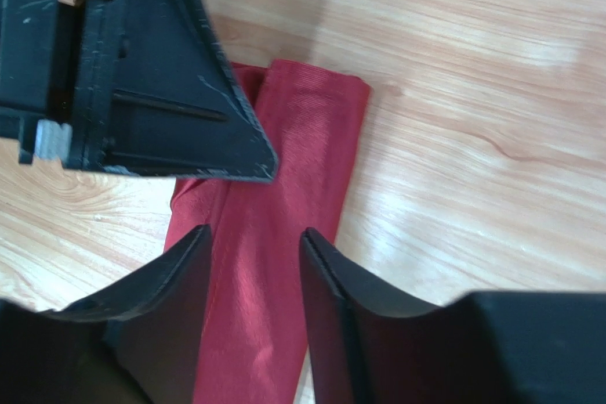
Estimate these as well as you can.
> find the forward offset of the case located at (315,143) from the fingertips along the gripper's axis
About 50 mm along the axis.
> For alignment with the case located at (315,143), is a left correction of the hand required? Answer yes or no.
No.
